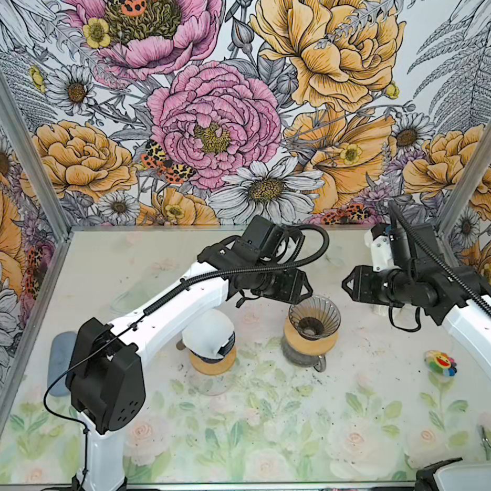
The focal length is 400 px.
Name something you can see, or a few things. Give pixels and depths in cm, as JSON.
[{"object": "white paper coffee filter", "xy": [214, 328], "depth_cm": 80.7}, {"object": "grey ribbed glass pitcher", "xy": [296, 357], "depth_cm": 92.6}, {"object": "grey glass dripper cone", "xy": [317, 317], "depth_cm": 89.5}]
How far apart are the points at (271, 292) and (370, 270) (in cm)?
18.0
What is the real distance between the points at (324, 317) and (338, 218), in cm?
48.2
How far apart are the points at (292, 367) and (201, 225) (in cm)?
55.7
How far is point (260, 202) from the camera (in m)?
1.213
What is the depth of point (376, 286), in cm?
69.1
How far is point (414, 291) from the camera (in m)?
0.573
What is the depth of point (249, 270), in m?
0.624
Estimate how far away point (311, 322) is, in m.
0.904
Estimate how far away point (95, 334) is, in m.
0.495
